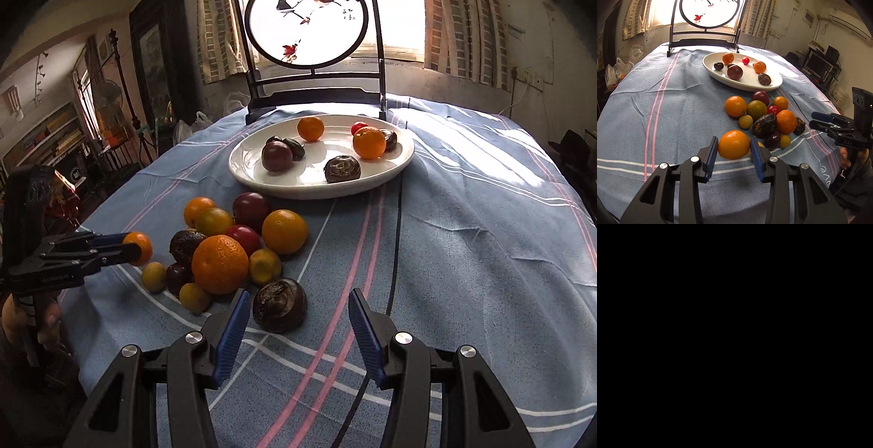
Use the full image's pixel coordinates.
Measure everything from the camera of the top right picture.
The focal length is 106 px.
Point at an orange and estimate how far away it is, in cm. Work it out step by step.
Location: (734, 144)
Endpoints: (727, 132), (740, 158)
Size in pixels = √((740 - 727)² + (158 - 132)²) = 29 px
True size ≈ 3.2 cm
Distance from the camera = focal length · true size / size in pixels = 106 · 3.2 / 29 = 11.7 cm
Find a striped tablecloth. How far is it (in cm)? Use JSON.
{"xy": [666, 112], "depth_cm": 16.6}
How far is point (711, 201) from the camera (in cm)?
8.7
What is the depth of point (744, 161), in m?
0.140
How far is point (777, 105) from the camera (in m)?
0.213
